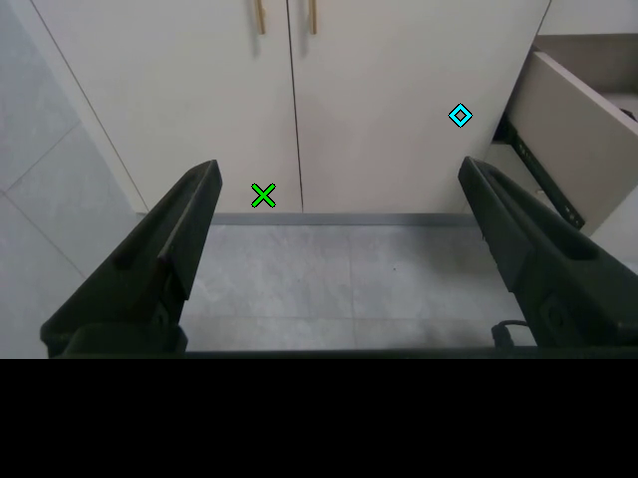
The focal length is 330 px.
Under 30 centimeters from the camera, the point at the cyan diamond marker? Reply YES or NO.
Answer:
NO
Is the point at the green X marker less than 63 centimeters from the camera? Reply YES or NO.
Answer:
NO
